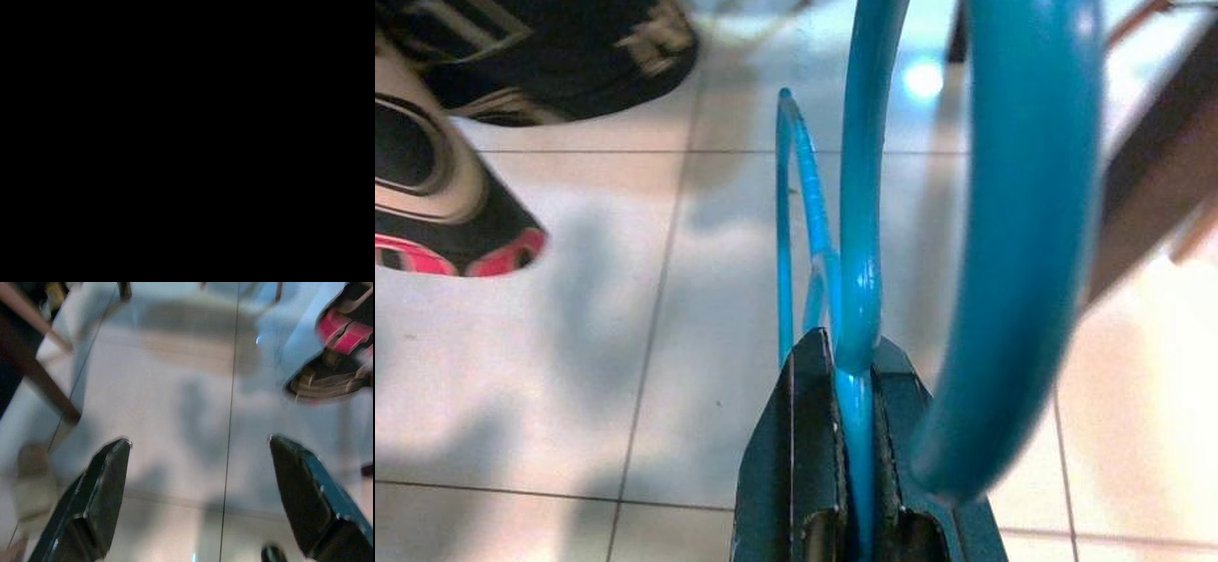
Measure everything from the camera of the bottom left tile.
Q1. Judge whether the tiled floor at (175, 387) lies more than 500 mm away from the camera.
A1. yep

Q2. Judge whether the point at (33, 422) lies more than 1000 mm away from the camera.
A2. nope

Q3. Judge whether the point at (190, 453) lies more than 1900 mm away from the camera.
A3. nope

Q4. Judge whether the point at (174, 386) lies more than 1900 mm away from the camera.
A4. nope

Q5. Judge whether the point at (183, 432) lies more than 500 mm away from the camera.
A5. yep

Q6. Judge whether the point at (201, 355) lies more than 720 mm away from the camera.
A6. yep

